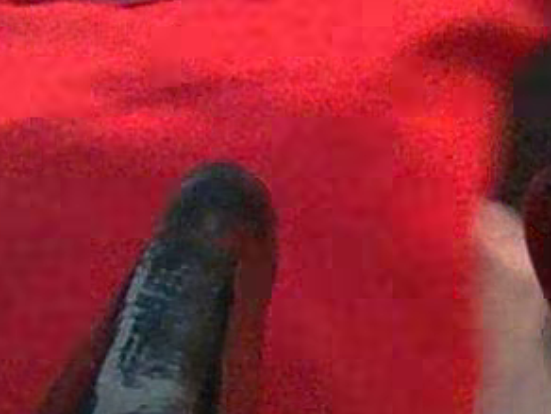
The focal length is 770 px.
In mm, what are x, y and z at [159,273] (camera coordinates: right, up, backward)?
(-11, -6, -71)

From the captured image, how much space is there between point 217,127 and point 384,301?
0.064m

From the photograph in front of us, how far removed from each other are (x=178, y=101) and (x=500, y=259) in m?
0.135

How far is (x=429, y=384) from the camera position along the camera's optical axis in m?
0.205

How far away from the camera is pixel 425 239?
7.94 inches

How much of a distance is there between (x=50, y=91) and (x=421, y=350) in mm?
128

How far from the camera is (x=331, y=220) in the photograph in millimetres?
199

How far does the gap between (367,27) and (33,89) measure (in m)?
0.098

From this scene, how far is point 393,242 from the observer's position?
0.200 metres

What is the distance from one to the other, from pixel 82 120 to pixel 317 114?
65mm

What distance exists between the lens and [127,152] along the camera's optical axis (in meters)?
0.206

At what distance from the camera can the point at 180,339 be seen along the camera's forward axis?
2.51 inches

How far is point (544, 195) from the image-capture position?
94 millimetres

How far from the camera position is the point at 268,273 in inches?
3.79

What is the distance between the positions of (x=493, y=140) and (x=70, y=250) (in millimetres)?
125

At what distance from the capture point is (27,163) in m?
0.214

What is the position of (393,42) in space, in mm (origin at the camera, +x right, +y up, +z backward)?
(33, 46, -210)

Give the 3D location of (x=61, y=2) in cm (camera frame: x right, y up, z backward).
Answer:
(-7.1, 6.8, -25.7)
